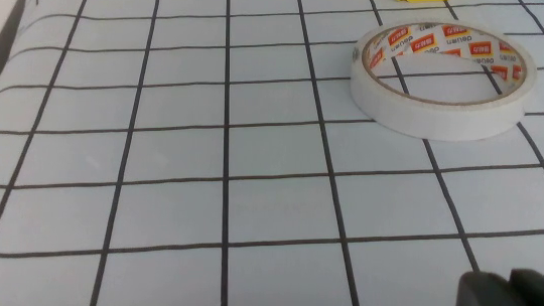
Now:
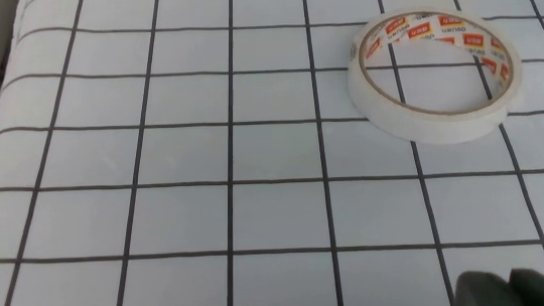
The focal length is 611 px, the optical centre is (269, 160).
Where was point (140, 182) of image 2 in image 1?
[126, 180]
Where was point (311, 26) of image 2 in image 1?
[311, 44]
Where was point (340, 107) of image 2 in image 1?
[343, 110]
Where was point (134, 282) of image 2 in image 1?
[113, 275]
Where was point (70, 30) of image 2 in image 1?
[61, 49]
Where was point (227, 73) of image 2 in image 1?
[223, 83]
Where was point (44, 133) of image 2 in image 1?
[25, 136]
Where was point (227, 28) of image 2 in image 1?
[223, 47]
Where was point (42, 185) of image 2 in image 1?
[17, 183]
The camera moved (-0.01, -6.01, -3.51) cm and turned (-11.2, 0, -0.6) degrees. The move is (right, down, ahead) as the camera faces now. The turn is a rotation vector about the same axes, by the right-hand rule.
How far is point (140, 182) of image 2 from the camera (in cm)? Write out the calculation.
In image 1: (126, 180)
Lens distortion: small
Corrected for the turn = (126, 180) rotated by (11.2, 0, 0.6) degrees = (125, 58)
Parallax in y = 58 - 182 = -124 px
Pixels from centre = 58 - 160 = -102 px
Depth = (focal length * move down - pixels from centre * move ahead) / parallax = (611 * (-6.01) - (-102) * (-3.51)) / (-124) = (-3672.11 - 358.02) / (-124) = -4030.13 / (-124) = 32.5 cm
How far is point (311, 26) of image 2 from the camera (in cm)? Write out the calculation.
In image 1: (311, 44)
Lens distortion: small
Corrected for the turn = (311, 44) rotated by (11.2, 0, 0.6) degrees = (315, -86)
Parallax in y = -86 - 26 = -112 px
Pixels from centre = -86 - 160 = -246 px
Depth = (focal length * move down - pixels from centre * move ahead) / parallax = (611 * (-6.01) - (-246) * (-3.51)) / (-112) = (-3672.11 - 863.46) / (-112) = -4535.57 / (-112) = 40.5 cm
